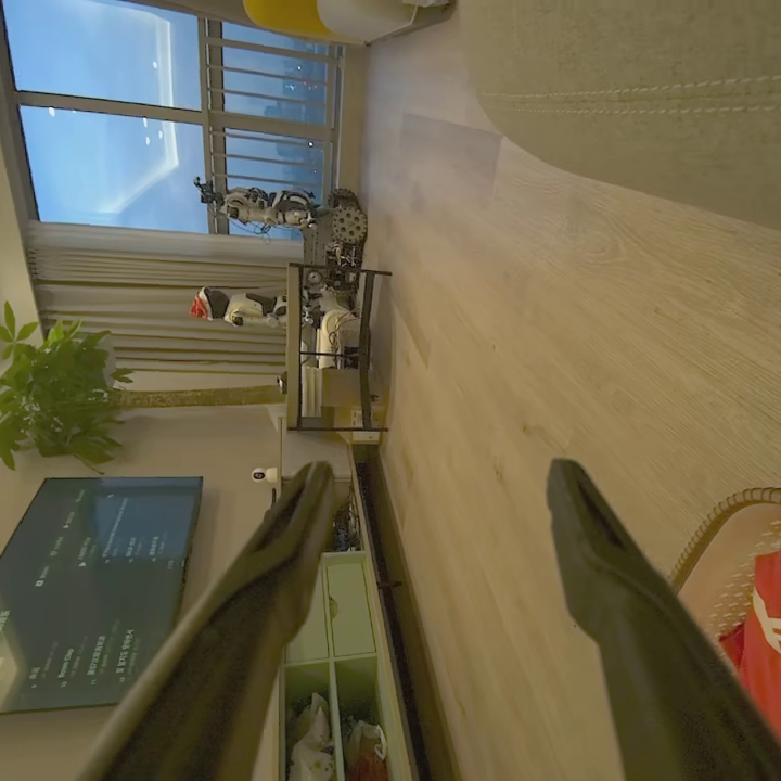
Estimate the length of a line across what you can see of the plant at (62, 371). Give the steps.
True size ≈ 87.6 cm
Endpoints: (41, 454), (75, 321)
Size in the image = √((75 − 41)² + (454 − 321)²) = 137 px
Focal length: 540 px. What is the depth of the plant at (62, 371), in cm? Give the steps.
Depth = focal length × true size / size in the image = 540 × 87.6 / 137 = 345.3 cm
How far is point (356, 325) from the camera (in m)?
3.208
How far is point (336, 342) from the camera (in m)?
3.106
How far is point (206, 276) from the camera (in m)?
3.754
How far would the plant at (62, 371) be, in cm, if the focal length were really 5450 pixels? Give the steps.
Depth = focal length × true size / size in the image = 5450 × 87.6 / 137 = 3484.8 cm
